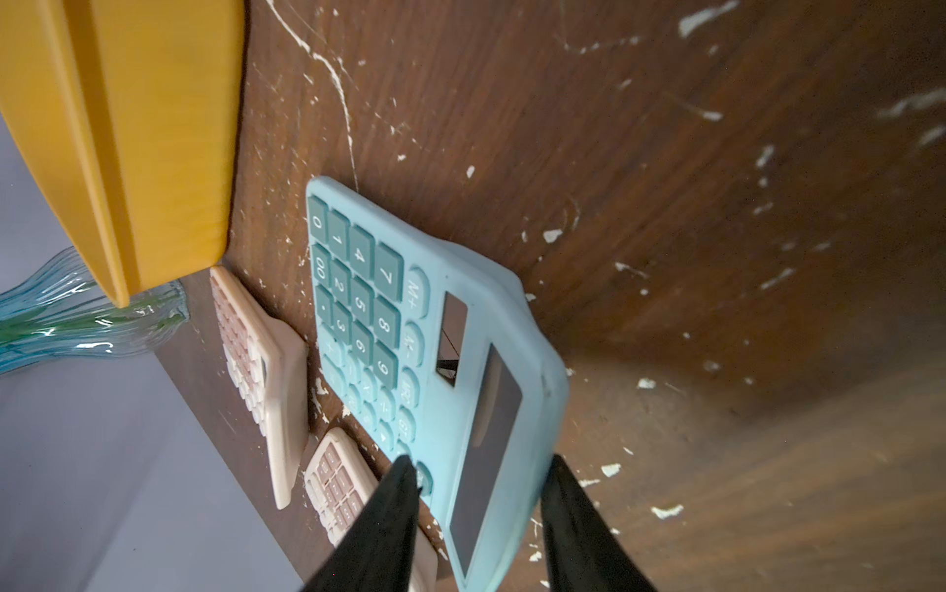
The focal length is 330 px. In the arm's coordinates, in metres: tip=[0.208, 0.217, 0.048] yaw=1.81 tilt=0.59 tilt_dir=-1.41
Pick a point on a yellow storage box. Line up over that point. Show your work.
Yellow storage box: pixel (119, 75)
Where the gripper would land: (538, 389)
Offset right in the picture ≈ -0.154 m
Offset up in the picture ≈ 0.101 m
Picture right, in the arm's axes = (cos(yaw), sin(yaw)) = (cos(1.81), sin(1.81)) = (-0.237, 0.972)
Picture up, in the arm's axes = (-sin(yaw), cos(yaw)) = (-0.972, -0.237)
Move = offset right × picture right + offset up × picture up = -0.154 × (-0.237, 0.972) + 0.101 × (-0.972, -0.237) = (-0.062, -0.174) m
Target = tip + move = (0.208, 0.217) + (-0.062, -0.174) = (0.146, 0.043) m
Distance to move = √((-0.062)² + (-0.174)²) = 0.185 m
Lined up to begin with (within 0.02 m)? 0.185 ≥ 0.02, so no
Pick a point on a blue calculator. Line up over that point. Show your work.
Blue calculator: pixel (445, 368)
Where the gripper would land: (538, 389)
Offset right in the picture ≈ -0.021 m
Offset up in the picture ≈ 0.019 m
Picture right, in the arm's axes = (cos(yaw), sin(yaw)) = (cos(1.81), sin(1.81)) = (-0.237, 0.972)
Picture up, in the arm's axes = (-sin(yaw), cos(yaw)) = (-0.972, -0.237)
Move = offset right × picture right + offset up × picture up = -0.021 × (-0.237, 0.972) + 0.019 × (-0.972, -0.237) = (-0.013, -0.025) m
Target = tip + move = (0.208, 0.217) + (-0.013, -0.025) = (0.195, 0.192) m
Distance to move = √((-0.013)² + (-0.025)²) = 0.028 m
Lined up to begin with (within 0.02 m)? 0.028 ≥ 0.02, so no
